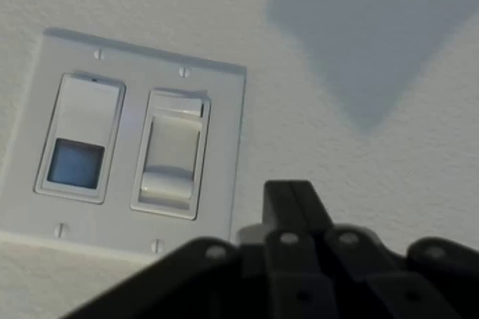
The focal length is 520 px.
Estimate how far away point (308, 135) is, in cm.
29.5
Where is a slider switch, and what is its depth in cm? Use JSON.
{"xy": [173, 147], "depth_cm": 27.0}
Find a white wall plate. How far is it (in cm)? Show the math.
Position in the image: (128, 135)
Edge pixels: (12, 133), (238, 165)
Apparent span = sqrt((238 - 12)**2 + (165 - 133)**2) = 228 px
Actual span ~ 11.5 cm
Distance from the camera = focal length * actual span / apparent span = 520 * 11.5 / 228 = 26.2 cm
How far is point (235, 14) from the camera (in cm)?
31.6
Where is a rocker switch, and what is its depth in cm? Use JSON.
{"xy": [85, 108], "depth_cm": 26.9}
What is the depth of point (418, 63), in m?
0.330
